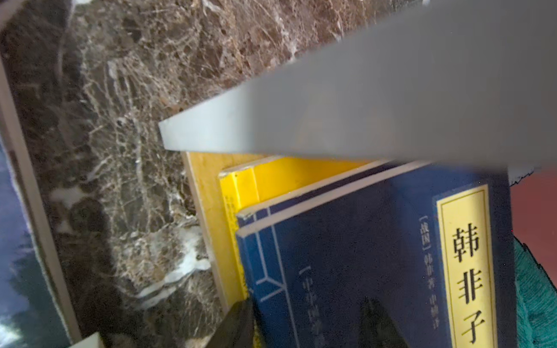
> How far is the yellow label at [469, 284] from me, looking through this camera (millimeters)?
135
> How much distance separates the camera from point [179, 319] (millimeters)?
151
> need distance point [58, 1] to the yellow label at [469, 284]
Measure in millimeters.
215
> what depth is point [221, 20] at
Measure in millimeters.
154
> between point [474, 325] and point [303, 272] which is further from camera
point [474, 325]
> Is point [58, 1] less than 200 millimeters away from where the picture was taken?
Yes.
